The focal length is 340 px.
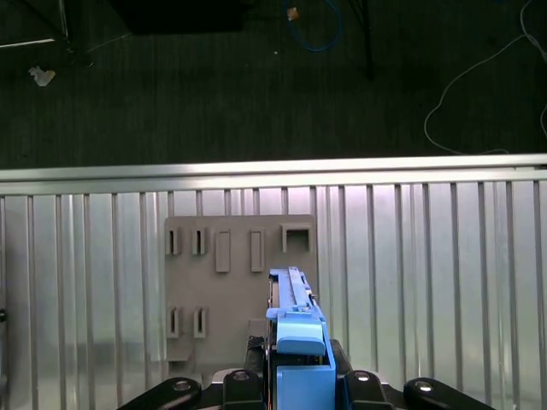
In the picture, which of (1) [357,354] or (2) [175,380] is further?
(1) [357,354]

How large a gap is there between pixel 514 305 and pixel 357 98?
0.988 meters

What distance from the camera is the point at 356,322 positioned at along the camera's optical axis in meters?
0.474

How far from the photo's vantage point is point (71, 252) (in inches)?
18.44

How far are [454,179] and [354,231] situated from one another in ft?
0.525

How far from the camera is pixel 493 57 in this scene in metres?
1.309

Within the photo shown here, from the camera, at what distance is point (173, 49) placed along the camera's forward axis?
128.1 centimetres

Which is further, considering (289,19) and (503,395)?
(289,19)

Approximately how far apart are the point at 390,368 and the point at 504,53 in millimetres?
1396

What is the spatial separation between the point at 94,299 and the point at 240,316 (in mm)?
206

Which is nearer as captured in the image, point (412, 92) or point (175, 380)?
point (175, 380)

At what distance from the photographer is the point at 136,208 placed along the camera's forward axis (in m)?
0.470

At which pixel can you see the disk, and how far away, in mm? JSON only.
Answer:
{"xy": [295, 328], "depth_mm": 121}

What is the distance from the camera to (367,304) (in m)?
0.474

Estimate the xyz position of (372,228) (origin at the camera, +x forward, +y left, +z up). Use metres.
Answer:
(0.476, -0.139, -0.027)

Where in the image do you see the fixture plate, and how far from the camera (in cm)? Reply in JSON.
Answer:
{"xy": [223, 295], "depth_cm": 46.0}

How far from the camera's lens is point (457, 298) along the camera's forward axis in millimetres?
476

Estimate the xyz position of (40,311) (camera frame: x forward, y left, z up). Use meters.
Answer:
(0.468, 0.326, -0.143)

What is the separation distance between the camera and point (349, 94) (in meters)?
1.291

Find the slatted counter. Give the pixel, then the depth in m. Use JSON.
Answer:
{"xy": [428, 283], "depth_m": 0.476}
